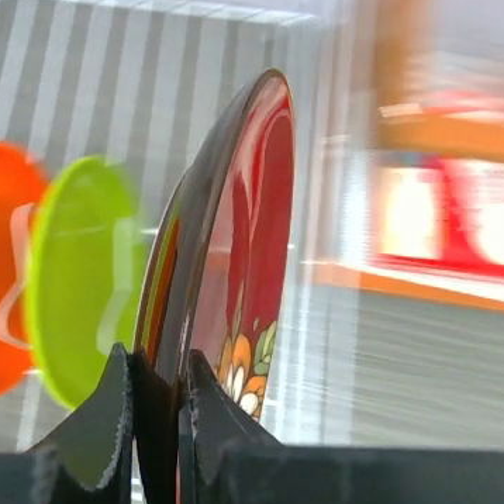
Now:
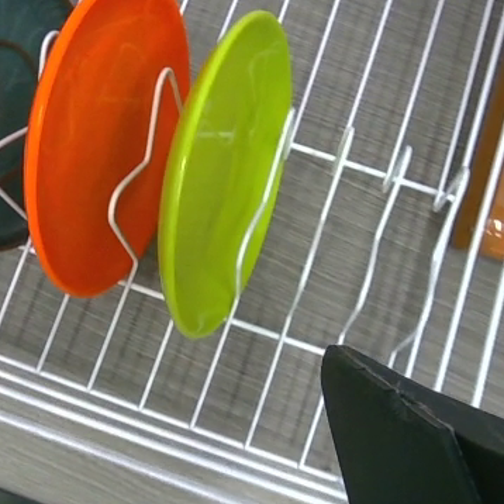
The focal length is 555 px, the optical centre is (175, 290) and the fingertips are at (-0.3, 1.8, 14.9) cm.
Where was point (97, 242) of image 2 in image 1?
out of view
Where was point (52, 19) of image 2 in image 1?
out of view
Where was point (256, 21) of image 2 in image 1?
[81, 165]
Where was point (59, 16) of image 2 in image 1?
out of view
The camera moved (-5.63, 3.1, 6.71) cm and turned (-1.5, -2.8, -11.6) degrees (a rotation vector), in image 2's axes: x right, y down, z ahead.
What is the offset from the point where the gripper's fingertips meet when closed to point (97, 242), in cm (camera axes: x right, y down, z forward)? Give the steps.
Same point in image 1: out of view, so can't triangulate
Depth ≈ 26.3 cm
Right of the camera = (x - centre x) * depth / focal length = (97 - 175) * 26.3 / 555 = -3.7 cm
Down from the camera = (y - centre y) * depth / focal length = (242 - 290) * 26.3 / 555 = -2.3 cm
Offset = (right, down, depth) - fingertips = (-3.7, -2.3, 26.3) - (-0.3, 1.8, 14.9) = (-3.4, -4.1, 11.4) cm
Would the fingertips close on that exact spot? no
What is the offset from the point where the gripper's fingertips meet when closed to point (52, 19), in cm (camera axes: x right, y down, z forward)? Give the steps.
Same point in image 1: out of view, so can't triangulate
Depth ≈ 27.9 cm
Right of the camera ≈ -6.3 cm
Down from the camera ≈ -13.8 cm
Offset = (right, down, depth) - fingertips = (-6.3, -13.8, 27.9) - (-0.3, 1.8, 14.9) = (-6.0, -15.6, 13.0) cm
Would the fingertips close on that exact spot? no
